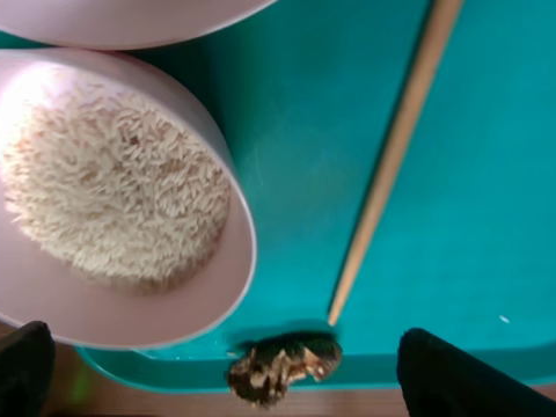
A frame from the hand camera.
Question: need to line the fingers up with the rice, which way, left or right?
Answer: left

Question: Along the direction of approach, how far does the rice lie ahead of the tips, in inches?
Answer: 2.5

